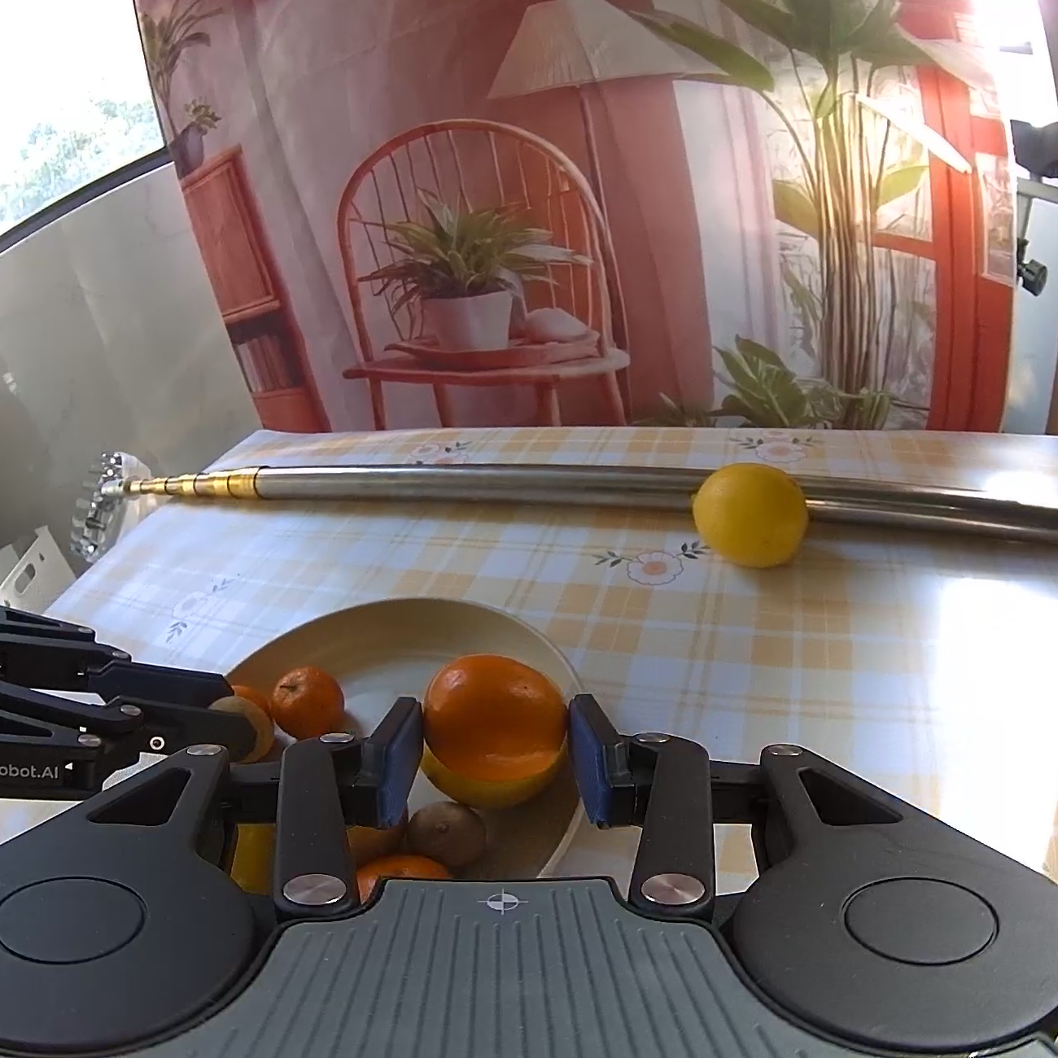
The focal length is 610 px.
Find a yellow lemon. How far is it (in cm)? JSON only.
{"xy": [471, 791], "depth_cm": 13.8}
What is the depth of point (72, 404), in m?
1.139
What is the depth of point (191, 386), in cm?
122.7
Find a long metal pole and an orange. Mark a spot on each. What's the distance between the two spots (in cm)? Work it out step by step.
Long metal pole: pixel (846, 501), depth: about 30.8 cm
Orange: pixel (493, 718), depth: about 13.5 cm
Difference across the image: about 21.5 cm
Depth difference = 30.8 - 13.5 = 17.3 cm
Straight-line distance = sqrt(difference across the image^2 + depth difference^2) = sqrt(21.5^2 + 17.3^2) = 27.6 cm
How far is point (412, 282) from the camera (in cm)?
79.8
